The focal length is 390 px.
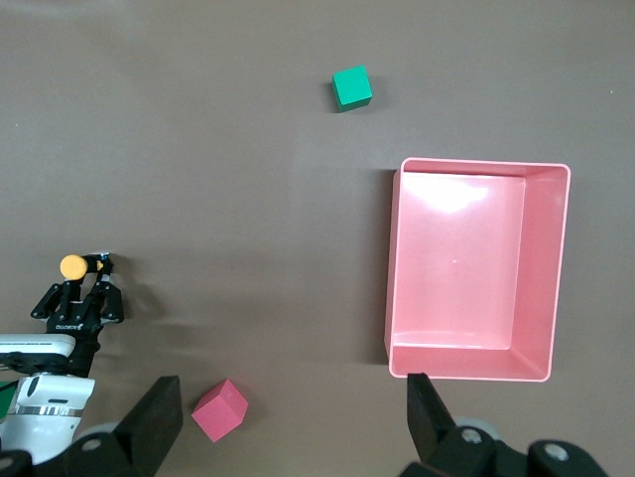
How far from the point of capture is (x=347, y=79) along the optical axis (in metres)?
0.572

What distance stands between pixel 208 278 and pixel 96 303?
0.559 feet

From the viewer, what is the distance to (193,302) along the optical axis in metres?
0.657

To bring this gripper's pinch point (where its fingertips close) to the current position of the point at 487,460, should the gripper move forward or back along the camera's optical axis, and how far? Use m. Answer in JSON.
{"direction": "back", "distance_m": 0.069}

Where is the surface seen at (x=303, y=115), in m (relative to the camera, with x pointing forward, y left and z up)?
(0.625, 0.027, 0.202)

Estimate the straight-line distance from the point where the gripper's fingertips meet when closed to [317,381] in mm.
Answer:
540

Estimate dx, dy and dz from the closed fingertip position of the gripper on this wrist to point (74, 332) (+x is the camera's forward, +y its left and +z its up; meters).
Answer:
(0.352, 0.321, -0.065)

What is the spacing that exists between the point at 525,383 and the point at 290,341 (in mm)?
420

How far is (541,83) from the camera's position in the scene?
0.617m

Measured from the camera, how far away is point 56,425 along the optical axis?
0.457m

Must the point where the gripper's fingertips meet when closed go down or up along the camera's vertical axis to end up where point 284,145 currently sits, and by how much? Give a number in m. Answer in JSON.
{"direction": "up", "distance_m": 0.215}

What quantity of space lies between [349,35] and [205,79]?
9.53 inches

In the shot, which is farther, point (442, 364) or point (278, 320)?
point (278, 320)

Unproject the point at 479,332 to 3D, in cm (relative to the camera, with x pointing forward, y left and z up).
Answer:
(66.1, -27.6, -16.0)

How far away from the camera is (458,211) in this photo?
640 millimetres

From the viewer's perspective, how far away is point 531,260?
2.029 ft

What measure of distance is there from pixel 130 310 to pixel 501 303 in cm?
63.9

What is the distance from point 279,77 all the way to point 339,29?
0.122 meters

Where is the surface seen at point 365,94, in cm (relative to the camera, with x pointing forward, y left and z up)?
(57.5, -6.9, 21.8)

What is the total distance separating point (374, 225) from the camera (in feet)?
2.112

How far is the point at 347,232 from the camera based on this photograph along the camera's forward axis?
645 mm

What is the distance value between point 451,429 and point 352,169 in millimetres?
551

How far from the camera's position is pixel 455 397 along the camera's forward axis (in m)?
0.673

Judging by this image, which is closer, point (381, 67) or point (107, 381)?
point (381, 67)
